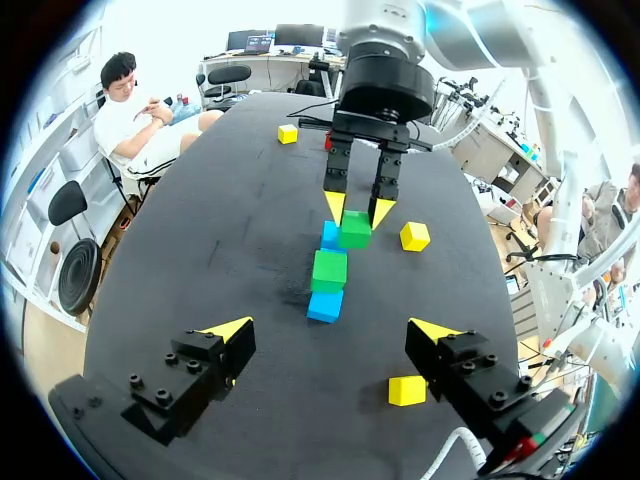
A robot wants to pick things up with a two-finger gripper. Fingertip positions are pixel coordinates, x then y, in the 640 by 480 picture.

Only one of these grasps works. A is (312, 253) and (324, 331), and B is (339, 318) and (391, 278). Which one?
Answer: A

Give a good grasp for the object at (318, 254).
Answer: [[298, 286], [352, 293]]

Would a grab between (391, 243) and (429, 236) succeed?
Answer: Yes

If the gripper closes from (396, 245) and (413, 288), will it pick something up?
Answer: No

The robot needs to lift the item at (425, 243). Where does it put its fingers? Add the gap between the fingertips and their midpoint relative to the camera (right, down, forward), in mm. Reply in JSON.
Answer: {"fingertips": [[405, 222], [423, 259]], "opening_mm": 66, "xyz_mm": [126, -7, 297]}

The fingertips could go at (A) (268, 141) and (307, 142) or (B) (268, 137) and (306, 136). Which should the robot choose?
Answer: B

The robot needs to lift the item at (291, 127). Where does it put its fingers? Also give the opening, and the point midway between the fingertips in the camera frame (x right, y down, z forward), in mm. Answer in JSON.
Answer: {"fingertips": [[275, 140], [297, 135]], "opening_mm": 52, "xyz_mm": [-89, -223, 392]}

